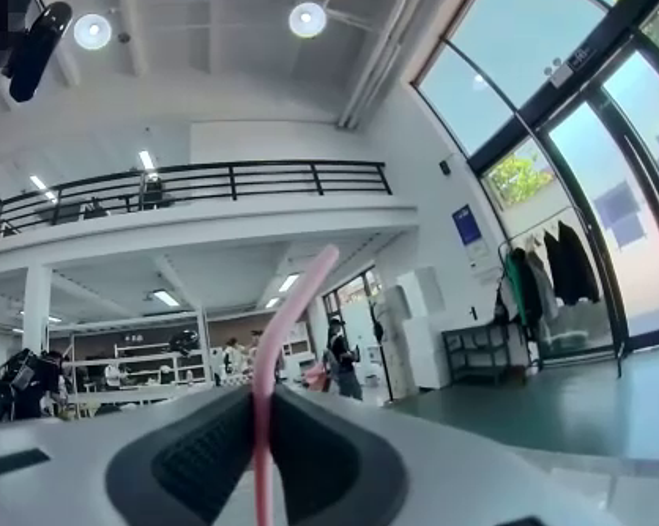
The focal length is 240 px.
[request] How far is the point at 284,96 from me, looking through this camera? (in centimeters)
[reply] about 410 centimeters
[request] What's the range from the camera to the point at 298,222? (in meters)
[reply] about 3.02 meters
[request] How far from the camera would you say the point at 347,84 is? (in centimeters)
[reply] about 465 centimeters
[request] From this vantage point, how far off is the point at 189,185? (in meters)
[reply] about 2.95 meters
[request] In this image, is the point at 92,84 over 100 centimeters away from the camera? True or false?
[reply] true
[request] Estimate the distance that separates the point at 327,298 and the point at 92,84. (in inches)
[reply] about 309 inches
